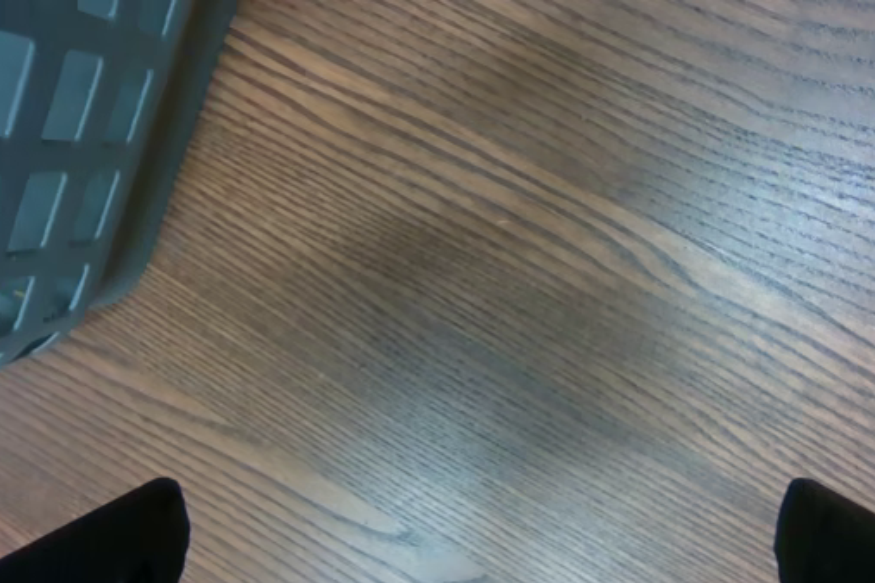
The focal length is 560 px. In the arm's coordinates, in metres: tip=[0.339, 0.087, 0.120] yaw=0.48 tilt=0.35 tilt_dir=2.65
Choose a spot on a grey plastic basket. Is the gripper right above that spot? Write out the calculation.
Grey plastic basket: pixel (54, 76)
Going straight down, the gripper lands at: (538, 344)
Offset right in the image: about -0.123 m
Offset up in the image: about 0.084 m
Image right, in the arm's axes = (cos(yaw), sin(yaw)) = (cos(0.48), sin(0.48)) = (0.887, 0.462)
Image up, in the arm's axes = (-sin(yaw), cos(yaw)) = (-0.462, 0.887)
Move = offset right * image right + offset up * image up = -0.123 * (0.887, 0.462) + 0.084 * (-0.462, 0.887) = (-0.148, 0.018) m
New position = tip + move = (0.339, 0.087) + (-0.148, 0.018) = (0.191, 0.105) m
Length of the move = sqrt((-0.148)^2 + 0.018^2) = 0.149 m
Lined up (within 0.02 m)? 0.149 >= 0.02, so no
